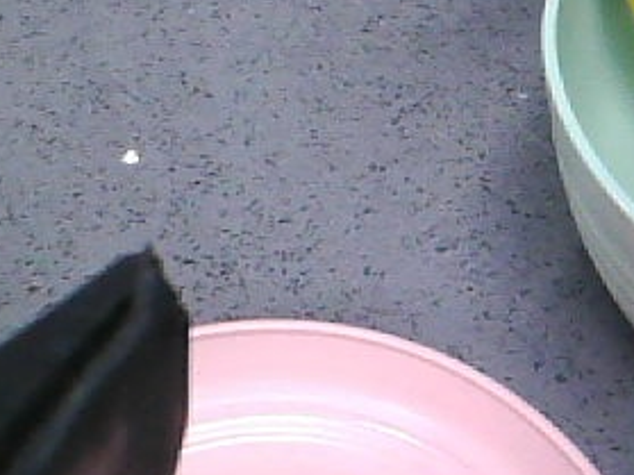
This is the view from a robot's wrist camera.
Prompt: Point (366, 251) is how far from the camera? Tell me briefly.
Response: Maybe 351 millimetres.

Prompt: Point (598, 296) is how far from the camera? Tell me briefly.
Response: Maybe 333 millimetres.

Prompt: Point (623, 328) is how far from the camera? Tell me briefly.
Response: Maybe 325 millimetres.

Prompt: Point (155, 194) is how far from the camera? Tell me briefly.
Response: Maybe 372 millimetres.

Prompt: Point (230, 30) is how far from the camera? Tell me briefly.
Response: Maybe 422 millimetres.

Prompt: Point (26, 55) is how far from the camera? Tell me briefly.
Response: Maybe 419 millimetres.

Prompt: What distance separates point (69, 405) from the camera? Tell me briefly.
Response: 92 millimetres or so.

